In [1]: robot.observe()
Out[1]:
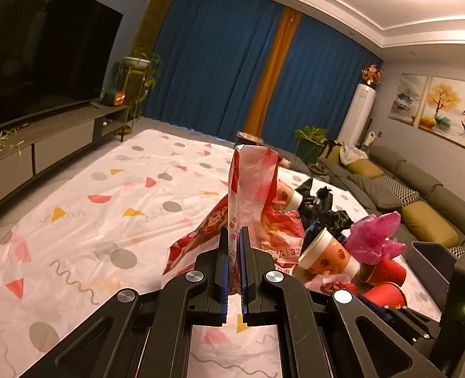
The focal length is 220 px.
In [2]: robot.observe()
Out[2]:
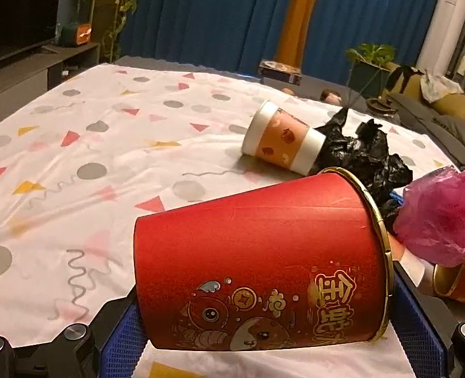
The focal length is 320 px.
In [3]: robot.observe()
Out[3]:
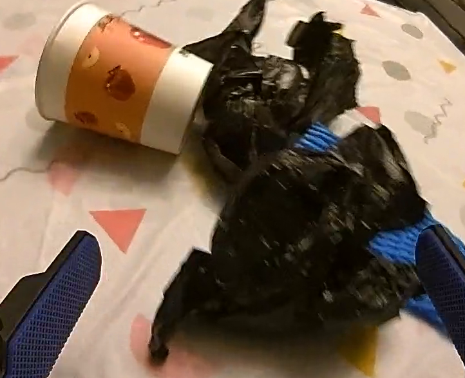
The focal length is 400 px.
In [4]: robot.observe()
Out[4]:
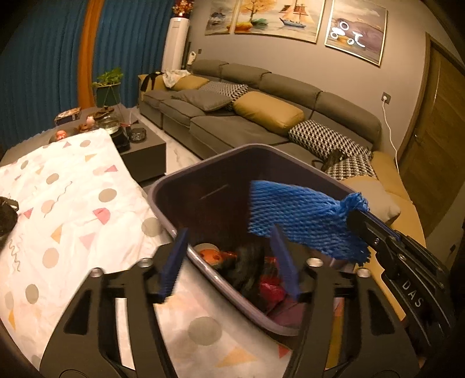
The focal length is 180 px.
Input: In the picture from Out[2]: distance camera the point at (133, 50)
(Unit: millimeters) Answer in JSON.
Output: {"result_mm": 3026}
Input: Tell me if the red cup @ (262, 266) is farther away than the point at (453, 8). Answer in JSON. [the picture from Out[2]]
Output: {"result": false}
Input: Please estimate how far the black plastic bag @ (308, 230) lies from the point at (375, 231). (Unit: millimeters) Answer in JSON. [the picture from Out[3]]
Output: {"result_mm": 24}
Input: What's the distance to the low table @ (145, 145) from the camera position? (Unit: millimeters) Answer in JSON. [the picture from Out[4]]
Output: {"result_mm": 822}
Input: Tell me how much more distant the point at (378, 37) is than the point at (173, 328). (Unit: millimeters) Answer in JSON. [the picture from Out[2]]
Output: {"result_mm": 2689}
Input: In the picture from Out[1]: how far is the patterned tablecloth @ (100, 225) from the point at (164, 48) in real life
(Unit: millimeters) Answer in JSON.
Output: {"result_mm": 3330}
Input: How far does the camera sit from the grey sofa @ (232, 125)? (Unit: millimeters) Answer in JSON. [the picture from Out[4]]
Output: {"result_mm": 1320}
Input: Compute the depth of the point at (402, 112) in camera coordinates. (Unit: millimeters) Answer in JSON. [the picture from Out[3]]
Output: {"result_mm": 293}
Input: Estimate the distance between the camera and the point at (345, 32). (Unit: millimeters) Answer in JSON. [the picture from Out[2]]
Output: {"result_mm": 2801}
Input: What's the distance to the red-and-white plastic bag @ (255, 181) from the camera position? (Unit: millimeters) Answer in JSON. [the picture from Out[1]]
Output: {"result_mm": 137}
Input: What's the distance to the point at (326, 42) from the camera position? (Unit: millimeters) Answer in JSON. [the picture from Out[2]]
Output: {"result_mm": 2874}
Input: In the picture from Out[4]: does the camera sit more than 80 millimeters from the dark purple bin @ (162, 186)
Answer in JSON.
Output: {"result": true}
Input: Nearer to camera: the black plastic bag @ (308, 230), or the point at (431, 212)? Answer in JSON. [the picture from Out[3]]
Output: {"result": "black plastic bag @ (308, 230)"}
